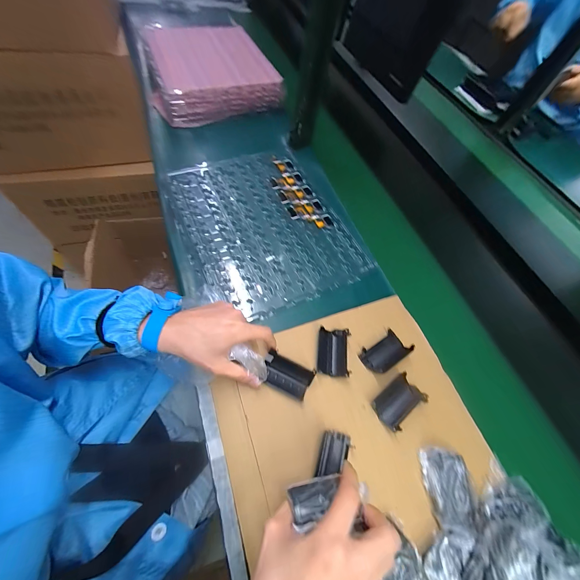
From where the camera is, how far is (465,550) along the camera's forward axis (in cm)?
28.3

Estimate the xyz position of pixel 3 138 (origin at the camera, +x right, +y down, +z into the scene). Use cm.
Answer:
(-71.8, -38.1, 65.1)

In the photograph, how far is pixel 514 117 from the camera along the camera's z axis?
0.796m

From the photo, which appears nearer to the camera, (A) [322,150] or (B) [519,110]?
(A) [322,150]

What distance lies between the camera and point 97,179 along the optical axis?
785 millimetres

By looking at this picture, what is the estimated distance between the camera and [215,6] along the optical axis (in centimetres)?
110.4

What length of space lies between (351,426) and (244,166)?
0.534 metres

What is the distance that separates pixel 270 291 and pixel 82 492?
359 mm

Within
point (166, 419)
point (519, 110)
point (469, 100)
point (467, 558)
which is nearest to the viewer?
point (467, 558)

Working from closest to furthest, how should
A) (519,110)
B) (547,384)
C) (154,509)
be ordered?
(154,509)
(519,110)
(547,384)

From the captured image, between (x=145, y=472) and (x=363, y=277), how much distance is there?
0.462 meters

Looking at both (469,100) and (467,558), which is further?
(469,100)

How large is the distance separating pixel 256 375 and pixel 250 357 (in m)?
0.032

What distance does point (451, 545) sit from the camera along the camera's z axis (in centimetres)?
28.7

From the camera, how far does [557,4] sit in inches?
37.49

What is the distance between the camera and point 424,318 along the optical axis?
107.6 centimetres

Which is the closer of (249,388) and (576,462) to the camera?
(249,388)

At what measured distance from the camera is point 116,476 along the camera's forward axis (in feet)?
1.176

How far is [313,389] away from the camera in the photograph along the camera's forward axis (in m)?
0.357

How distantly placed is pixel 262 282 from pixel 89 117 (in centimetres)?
67.6

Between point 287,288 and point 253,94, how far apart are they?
550 mm

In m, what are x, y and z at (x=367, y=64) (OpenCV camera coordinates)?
(0.293, -0.846, 0.976)

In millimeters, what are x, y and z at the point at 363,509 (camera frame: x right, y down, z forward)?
(71, 213, 252)
